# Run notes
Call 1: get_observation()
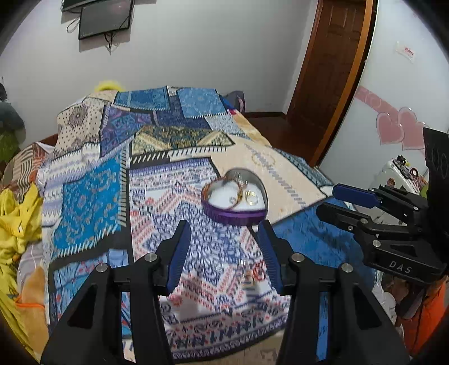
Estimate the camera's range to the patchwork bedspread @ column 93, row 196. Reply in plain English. From the look of it, the patchwork bedspread @ column 93, row 196 is 256 millimetres from the camera.
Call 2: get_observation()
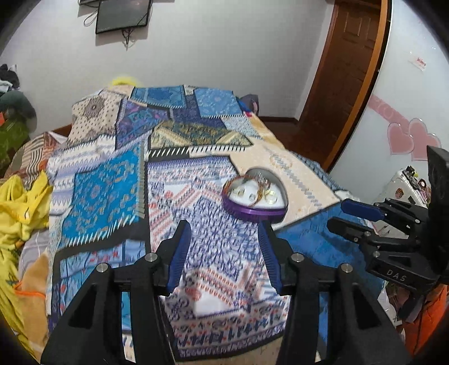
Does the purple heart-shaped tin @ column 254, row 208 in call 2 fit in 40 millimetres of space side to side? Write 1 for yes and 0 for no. 0
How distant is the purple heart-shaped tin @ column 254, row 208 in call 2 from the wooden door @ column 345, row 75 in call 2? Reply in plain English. The real-world distance between the wooden door @ column 345, row 75 in call 2 and the purple heart-shaped tin @ column 254, row 208 in call 2 is approximately 1967 millimetres.
